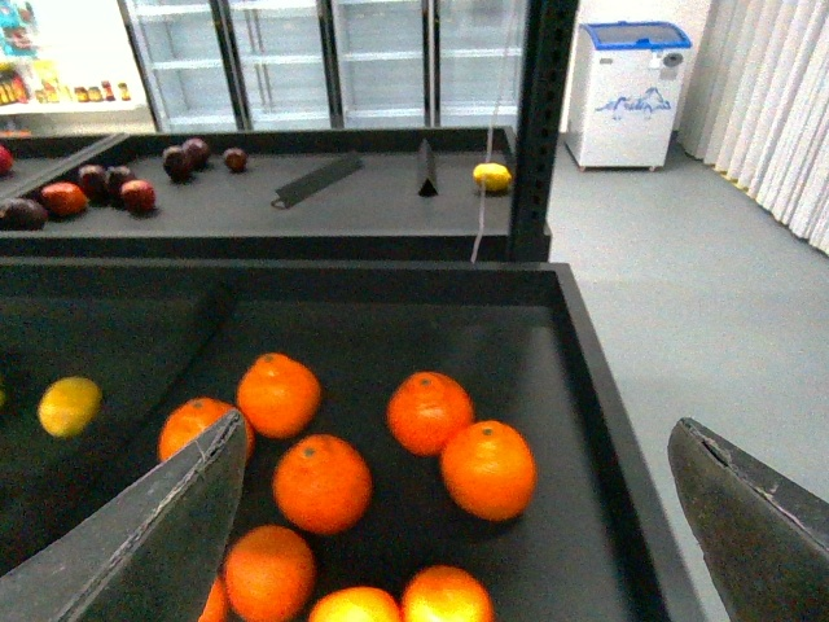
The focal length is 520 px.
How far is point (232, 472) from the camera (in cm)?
9.2
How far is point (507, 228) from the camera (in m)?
0.955
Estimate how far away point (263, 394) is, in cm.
57.9
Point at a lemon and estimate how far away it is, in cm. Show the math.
Pixel: (70, 402)
Endpoints: (48, 387), (88, 423)
Apparent size = sqrt((88 - 48)^2 + (423 - 387)^2) = 54 px
Actual size: about 6.7 cm
Distance = focal length * actual size / apparent size = 520 * 6.7 / 54 = 64.5 cm
